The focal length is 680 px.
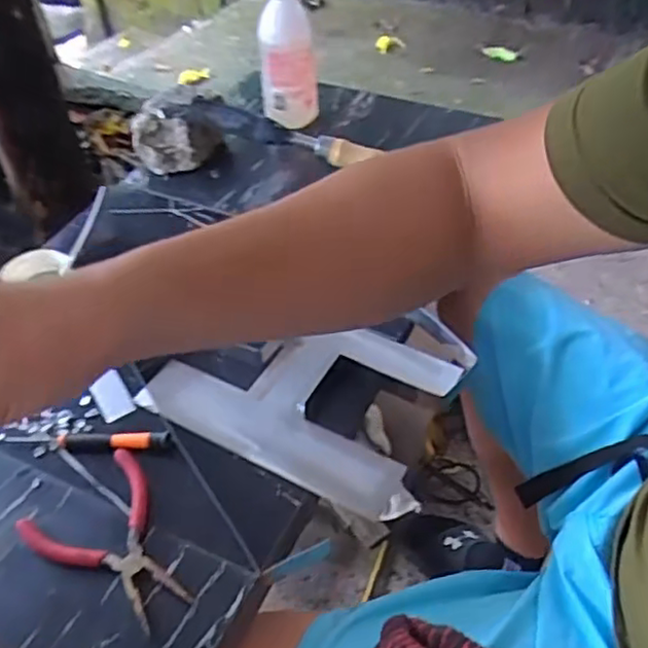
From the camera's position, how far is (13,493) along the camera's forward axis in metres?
0.55

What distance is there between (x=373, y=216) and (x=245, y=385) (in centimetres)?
27.4

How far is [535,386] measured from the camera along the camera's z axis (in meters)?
0.74

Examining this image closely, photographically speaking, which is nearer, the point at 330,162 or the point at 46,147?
the point at 330,162

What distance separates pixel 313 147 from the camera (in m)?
0.83

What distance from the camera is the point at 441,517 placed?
1.14m

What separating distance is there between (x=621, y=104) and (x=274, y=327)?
21.6 cm

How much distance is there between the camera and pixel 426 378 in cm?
63.4

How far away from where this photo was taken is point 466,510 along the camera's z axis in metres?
1.18

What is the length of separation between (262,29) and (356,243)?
60.2 cm

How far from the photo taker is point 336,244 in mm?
384

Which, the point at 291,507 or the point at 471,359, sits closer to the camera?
the point at 291,507

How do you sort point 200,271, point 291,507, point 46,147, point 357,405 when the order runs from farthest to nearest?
point 46,147 > point 357,405 > point 291,507 > point 200,271

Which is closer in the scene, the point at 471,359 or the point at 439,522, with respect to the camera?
the point at 471,359

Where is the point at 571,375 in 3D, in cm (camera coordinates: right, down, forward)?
(26.0, 5.5, 71.2)

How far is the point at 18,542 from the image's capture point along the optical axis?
52.0 cm

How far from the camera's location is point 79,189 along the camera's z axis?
1.59m

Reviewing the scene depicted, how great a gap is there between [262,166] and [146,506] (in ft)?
1.63

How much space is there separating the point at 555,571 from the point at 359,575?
580 mm

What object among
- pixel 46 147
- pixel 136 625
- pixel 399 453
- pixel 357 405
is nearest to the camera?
pixel 136 625

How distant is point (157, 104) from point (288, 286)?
0.57 metres

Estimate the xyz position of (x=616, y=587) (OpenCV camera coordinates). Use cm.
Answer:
(22.5, 20.3, 51.3)

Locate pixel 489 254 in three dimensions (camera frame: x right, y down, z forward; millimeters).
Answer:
(100, -42, 414)
